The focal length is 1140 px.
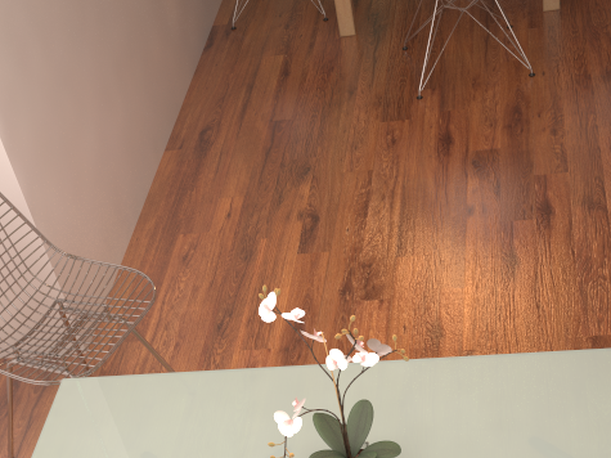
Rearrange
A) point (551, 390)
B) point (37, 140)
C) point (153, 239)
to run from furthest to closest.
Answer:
point (153, 239) → point (37, 140) → point (551, 390)

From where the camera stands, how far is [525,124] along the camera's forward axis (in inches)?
187

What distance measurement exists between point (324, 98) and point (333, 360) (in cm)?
317

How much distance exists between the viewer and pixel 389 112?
16.5 feet

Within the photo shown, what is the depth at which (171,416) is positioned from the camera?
281 centimetres

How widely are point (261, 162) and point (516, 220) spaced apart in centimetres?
119

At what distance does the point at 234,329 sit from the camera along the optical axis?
13.0 ft

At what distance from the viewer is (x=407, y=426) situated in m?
2.63

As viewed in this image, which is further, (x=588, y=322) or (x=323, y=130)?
(x=323, y=130)

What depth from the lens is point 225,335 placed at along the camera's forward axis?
13.0 feet

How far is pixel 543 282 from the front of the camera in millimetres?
3887

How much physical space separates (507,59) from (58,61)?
2095 mm

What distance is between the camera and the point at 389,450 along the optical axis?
2.34 metres

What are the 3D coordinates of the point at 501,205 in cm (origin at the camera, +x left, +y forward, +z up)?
(-72, 431, 8)

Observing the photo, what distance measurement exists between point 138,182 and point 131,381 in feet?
6.23

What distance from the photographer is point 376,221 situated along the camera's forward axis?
4363 mm

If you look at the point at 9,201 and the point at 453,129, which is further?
the point at 453,129

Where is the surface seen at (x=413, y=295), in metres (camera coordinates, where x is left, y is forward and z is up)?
(-0.37, 3.95, -0.23)

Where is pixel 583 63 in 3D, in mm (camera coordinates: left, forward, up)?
(-1178, 5062, 685)

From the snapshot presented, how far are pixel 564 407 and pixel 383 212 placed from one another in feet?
6.20

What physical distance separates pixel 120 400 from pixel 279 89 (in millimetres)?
2738

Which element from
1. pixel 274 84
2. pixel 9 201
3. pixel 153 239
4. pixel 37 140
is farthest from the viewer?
pixel 274 84

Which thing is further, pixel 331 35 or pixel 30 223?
pixel 331 35
